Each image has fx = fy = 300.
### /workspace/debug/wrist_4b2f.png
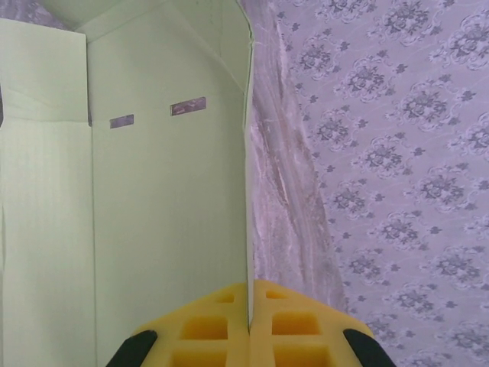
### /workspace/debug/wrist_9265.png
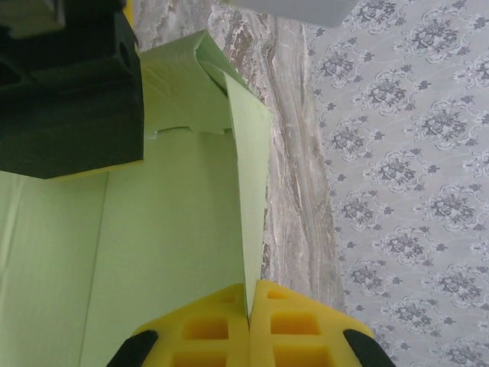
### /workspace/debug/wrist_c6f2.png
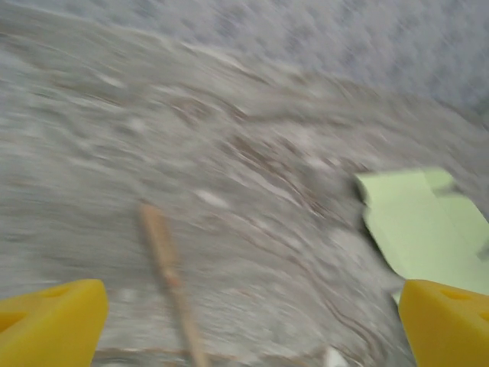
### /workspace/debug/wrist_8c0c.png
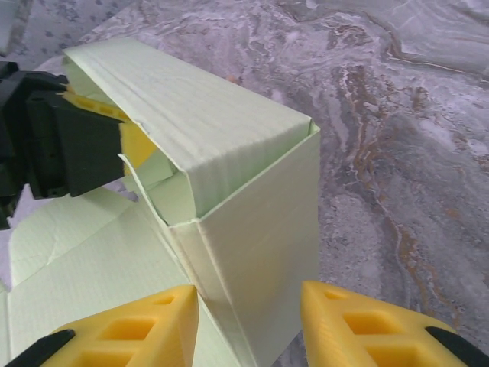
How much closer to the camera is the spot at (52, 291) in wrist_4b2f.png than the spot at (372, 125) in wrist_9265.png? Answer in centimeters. 29.9
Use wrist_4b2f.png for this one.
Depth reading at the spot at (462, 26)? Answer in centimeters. 35.9
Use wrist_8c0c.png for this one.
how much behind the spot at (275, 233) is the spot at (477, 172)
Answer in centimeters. 14.0
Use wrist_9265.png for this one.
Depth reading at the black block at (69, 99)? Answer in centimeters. 7.4
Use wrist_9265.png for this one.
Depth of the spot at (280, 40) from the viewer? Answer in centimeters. 38.1
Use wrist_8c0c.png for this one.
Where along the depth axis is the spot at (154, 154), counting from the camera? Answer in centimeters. 21.1
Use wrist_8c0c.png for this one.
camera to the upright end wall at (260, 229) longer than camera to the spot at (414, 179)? no
